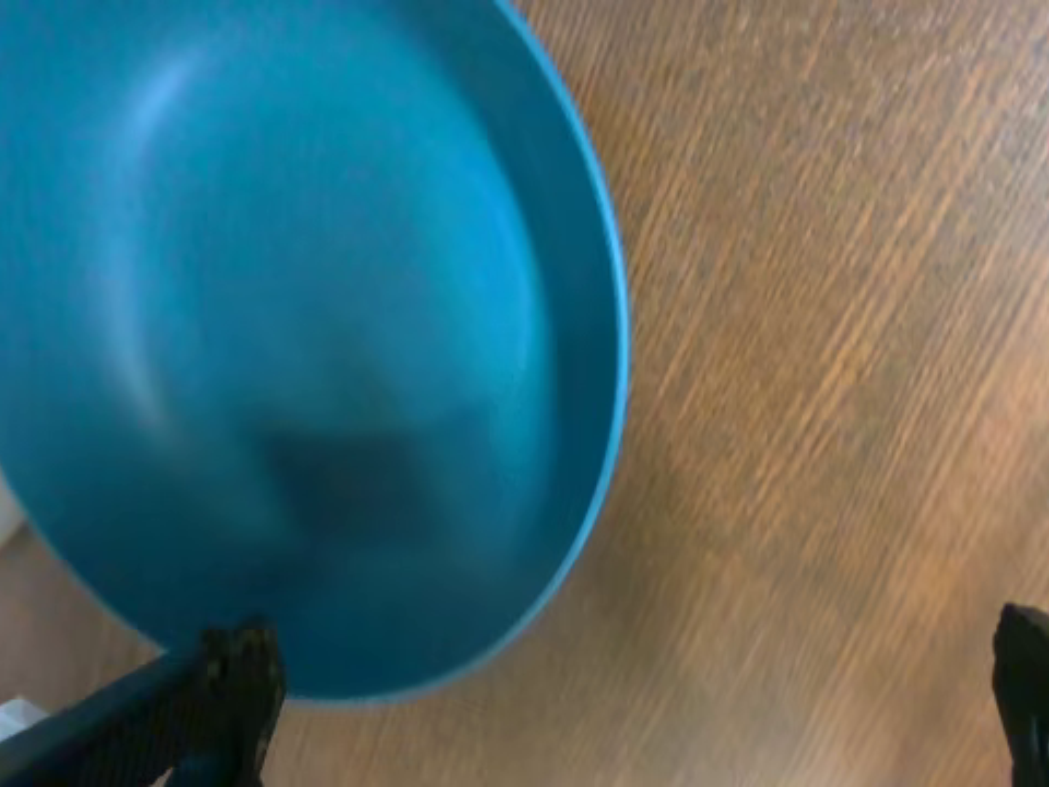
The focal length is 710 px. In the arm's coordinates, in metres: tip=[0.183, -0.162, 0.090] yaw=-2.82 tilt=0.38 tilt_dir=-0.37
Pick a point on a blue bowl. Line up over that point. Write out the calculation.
Blue bowl: at (285, 294)
Spot straight below the gripper: (733, 452)
Error right in the image ≈ -0.139 m
Error up in the image ≈ 0.039 m
Image right, in the arm's axes = (cos(yaw), sin(yaw)) = (cos(-2.82), sin(-2.82)) = (-0.949, -0.316)
Image up, in the arm's axes = (-sin(yaw), cos(yaw)) = (0.316, -0.949)
Move = error right × image right + error up × image up = -0.139 × (-0.949, -0.316) + 0.039 × (0.316, -0.949) = (0.144, 0.007) m
Target = tip + move = (0.183, -0.162) + (0.144, 0.007) = (0.327, -0.155) m
Distance to move = √(0.144² + 0.007²) = 0.144 m
Lined up to begin with (within 0.02 m)? 0.144 ≥ 0.02, so no
